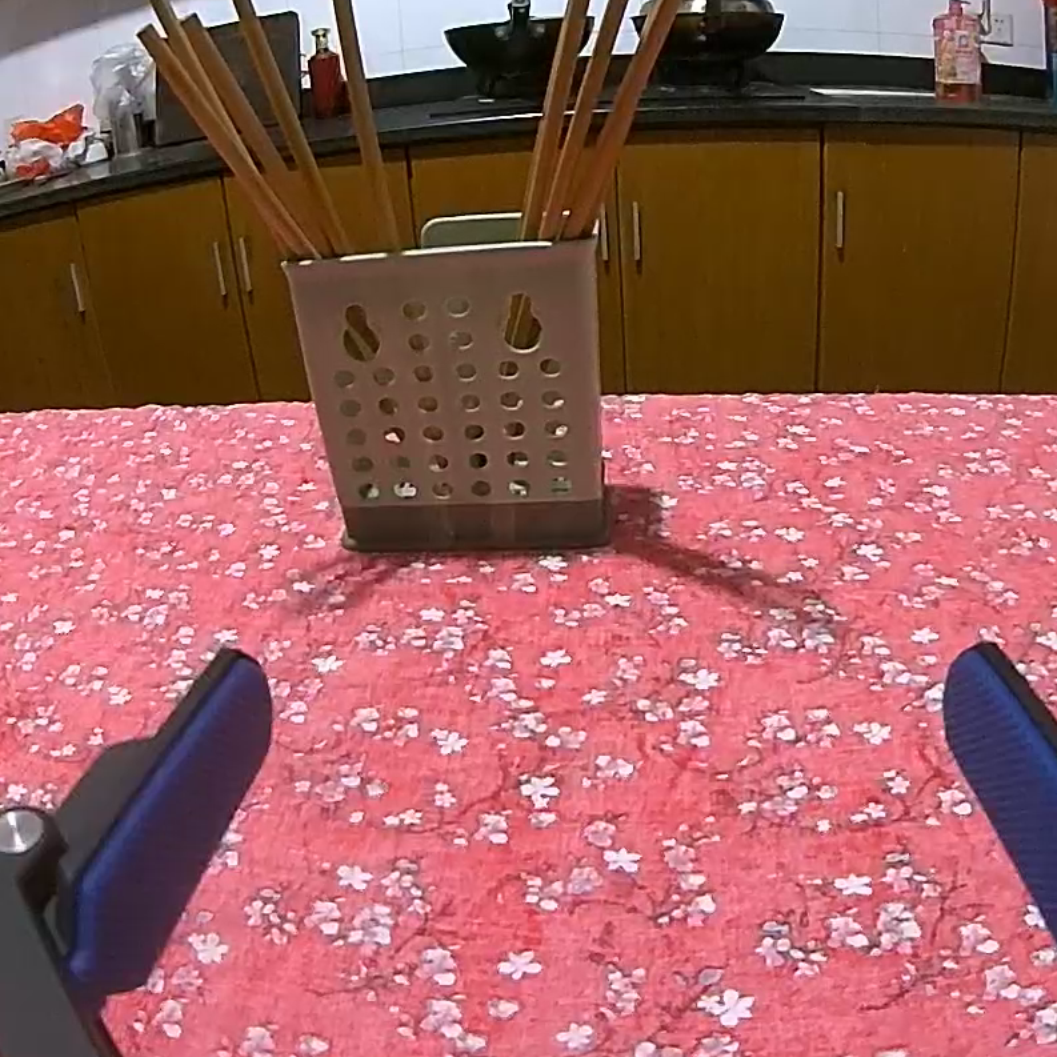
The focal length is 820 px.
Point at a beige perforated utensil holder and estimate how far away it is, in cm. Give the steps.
Position in the image: (453, 364)
Endpoints: (315, 405), (599, 392)
Span in pixels = sqrt((599 - 315)^2 + (405 - 392)^2) = 284 px
Actual span: about 12.7 cm
Depth = focal length * actual span / span in pixels = 820 * 12.7 / 284 = 36.7 cm
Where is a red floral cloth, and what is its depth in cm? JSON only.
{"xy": [609, 936], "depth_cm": 19.6}
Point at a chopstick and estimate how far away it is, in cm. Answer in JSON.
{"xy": [587, 201], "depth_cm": 30.4}
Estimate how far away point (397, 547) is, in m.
0.381
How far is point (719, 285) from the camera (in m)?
1.518
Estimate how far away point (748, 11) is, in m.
1.486
